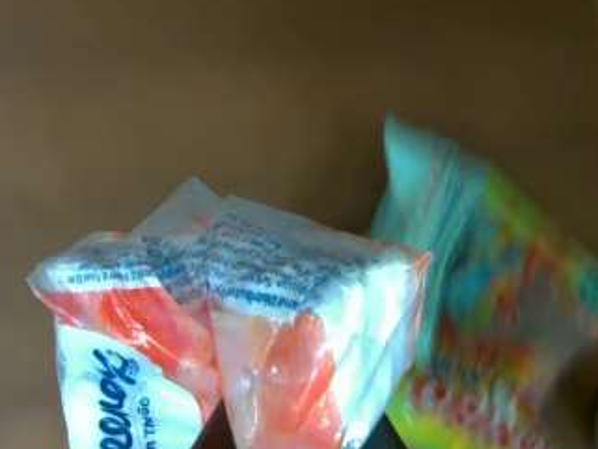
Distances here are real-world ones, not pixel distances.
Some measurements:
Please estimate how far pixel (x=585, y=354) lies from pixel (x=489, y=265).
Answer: around 0.121 meters
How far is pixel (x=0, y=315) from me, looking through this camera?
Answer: around 0.278 meters
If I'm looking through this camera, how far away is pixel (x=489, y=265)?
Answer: around 0.374 meters
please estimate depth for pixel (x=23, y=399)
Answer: around 0.277 meters
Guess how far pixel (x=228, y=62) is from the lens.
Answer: around 0.342 meters
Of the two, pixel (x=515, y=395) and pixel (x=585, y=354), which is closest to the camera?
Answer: pixel (x=515, y=395)
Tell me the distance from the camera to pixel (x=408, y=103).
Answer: around 0.393 meters
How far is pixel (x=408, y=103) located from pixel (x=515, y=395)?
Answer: around 0.193 meters
